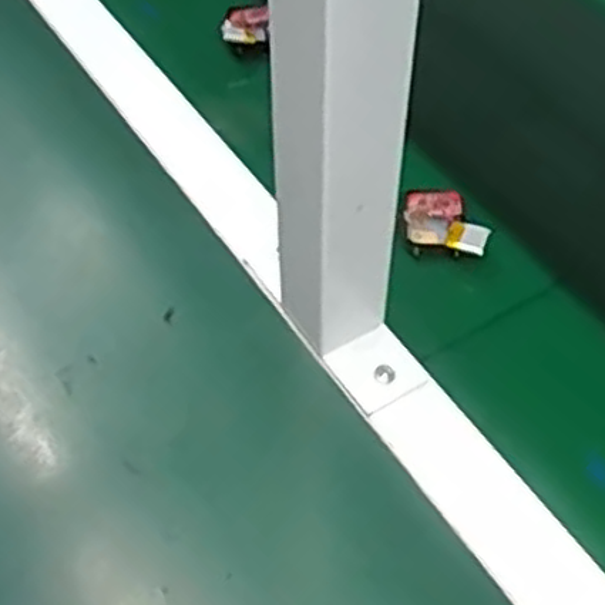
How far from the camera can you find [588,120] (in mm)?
787

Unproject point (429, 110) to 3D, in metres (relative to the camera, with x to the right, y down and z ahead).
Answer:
(0.113, -0.172, 0.807)

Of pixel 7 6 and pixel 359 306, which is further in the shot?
pixel 7 6

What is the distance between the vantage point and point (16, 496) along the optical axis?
409 mm

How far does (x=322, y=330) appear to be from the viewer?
0.44m

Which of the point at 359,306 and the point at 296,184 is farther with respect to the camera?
the point at 359,306

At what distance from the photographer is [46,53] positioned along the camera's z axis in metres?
0.58

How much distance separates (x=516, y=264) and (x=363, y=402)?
127 mm

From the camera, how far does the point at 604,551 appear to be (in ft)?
1.32

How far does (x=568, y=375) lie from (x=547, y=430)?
1.39 inches

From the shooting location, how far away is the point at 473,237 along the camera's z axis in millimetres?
487

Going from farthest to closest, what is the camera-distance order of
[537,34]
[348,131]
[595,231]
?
[595,231]
[537,34]
[348,131]

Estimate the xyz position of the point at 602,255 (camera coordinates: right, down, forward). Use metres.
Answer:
(0.280, -0.044, 0.842)

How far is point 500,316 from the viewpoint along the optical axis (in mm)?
476

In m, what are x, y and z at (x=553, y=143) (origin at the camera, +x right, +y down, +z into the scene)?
(0.224, -0.143, 0.808)

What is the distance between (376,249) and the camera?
0.41m

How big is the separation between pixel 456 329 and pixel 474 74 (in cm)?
38.3

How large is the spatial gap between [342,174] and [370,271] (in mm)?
74

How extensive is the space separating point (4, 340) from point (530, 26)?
516mm

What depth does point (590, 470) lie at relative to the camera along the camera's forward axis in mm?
424

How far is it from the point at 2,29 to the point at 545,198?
1.635 ft

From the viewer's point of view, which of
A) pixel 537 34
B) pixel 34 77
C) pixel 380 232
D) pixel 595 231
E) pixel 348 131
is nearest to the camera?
pixel 348 131

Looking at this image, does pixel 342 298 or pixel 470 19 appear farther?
pixel 470 19
